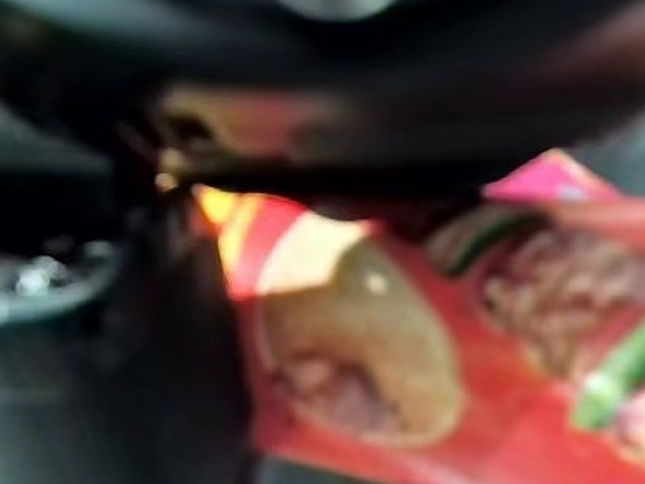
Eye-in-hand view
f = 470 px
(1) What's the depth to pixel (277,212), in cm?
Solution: 9.0 centimeters
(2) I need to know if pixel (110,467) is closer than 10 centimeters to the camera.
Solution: Yes
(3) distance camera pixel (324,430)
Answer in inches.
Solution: 3.3 inches
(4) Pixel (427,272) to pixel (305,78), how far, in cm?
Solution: 4.3 centimeters
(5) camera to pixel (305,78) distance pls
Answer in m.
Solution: 0.050 meters
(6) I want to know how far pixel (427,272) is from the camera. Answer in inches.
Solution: 3.2 inches
